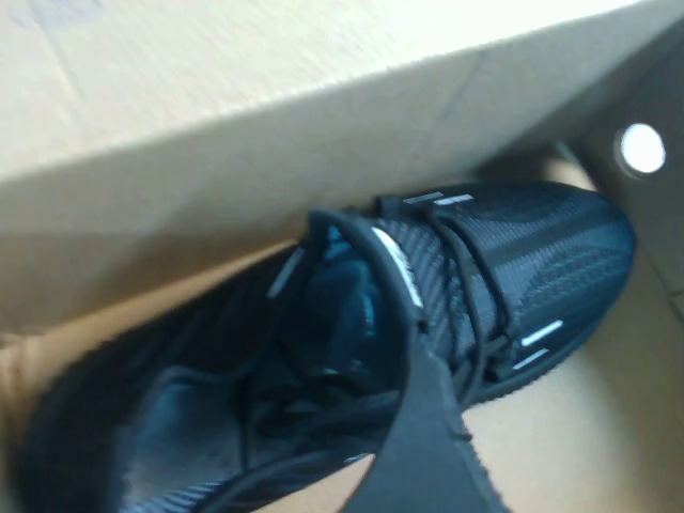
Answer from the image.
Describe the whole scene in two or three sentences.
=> Dark sneakers with laces and small white marks lie inside a brown cardboard box. A dark, narrow shape comes up from the bottom edge of the photo in front of the shoes. The box wall on the right has a bright round spot that looks like a hole.
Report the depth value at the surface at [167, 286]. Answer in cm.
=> About 27.7 centimetres
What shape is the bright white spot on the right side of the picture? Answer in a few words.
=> Roughly round
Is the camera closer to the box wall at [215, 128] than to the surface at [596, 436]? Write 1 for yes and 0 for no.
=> 1
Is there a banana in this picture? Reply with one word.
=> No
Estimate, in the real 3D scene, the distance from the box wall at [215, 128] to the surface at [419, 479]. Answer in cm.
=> About 12.6 centimetres
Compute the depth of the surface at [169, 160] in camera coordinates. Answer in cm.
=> About 17.6 centimetres
